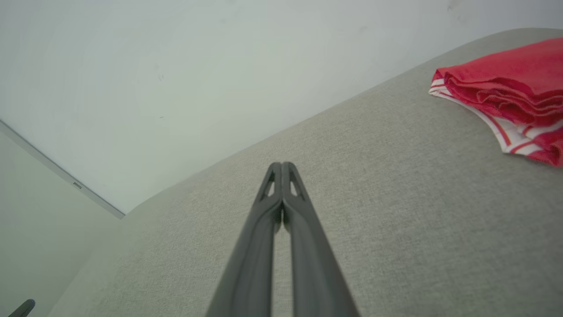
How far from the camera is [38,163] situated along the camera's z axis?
84.0 cm

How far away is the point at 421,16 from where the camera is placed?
1.614 ft

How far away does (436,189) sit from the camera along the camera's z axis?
0.621 feet

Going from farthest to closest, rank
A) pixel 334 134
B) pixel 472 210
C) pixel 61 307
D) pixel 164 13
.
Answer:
pixel 164 13 → pixel 61 307 → pixel 334 134 → pixel 472 210

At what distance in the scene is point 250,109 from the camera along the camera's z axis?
66.9cm

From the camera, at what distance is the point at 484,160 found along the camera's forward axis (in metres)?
0.18

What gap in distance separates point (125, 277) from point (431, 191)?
470mm

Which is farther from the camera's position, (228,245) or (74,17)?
(74,17)

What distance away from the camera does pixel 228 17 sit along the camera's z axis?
0.53 metres

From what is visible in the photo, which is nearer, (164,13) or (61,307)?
(61,307)

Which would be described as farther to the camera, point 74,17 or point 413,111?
point 74,17

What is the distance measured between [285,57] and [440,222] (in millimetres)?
527

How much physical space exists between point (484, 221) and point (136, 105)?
0.86m

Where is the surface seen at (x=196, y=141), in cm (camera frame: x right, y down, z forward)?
(-29.5, -5.0, 76.0)

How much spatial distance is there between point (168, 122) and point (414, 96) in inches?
27.93

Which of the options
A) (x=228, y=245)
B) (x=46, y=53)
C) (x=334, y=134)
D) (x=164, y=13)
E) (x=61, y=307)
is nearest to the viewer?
(x=228, y=245)

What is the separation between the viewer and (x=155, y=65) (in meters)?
0.62

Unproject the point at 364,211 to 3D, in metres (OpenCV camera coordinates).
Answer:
(0.083, 0.054, 0.210)

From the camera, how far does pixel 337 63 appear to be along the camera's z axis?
1.871 ft

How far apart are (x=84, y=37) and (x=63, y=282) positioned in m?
0.91

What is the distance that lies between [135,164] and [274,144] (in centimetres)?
70.5

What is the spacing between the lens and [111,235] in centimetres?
59.7

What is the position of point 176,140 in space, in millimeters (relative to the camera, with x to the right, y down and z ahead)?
(-370, -57, 764)
